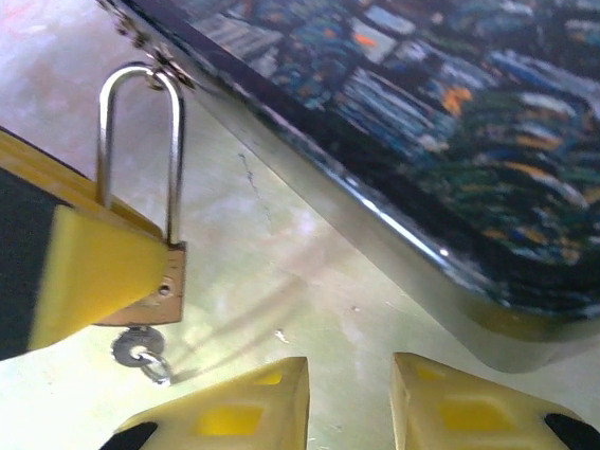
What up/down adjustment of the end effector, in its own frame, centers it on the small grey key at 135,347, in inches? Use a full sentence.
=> The up/down move of the end effector in its own frame that lines it up with the small grey key at 135,347 is 1.1 inches down.
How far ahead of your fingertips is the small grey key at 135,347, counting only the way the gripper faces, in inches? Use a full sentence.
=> For the fingertips to be even with the small grey key at 135,347, the arm must advance 1.5 inches.
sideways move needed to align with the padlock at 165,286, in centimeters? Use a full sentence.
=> Taken left-right from the claw, the padlock at 165,286 is located 5.8 centimeters left.
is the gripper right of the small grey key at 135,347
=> yep
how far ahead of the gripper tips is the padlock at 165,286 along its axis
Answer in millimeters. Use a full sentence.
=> Only counting the approach direction, the padlock at 165,286 is forward of the fingertip plane by 40 millimeters.
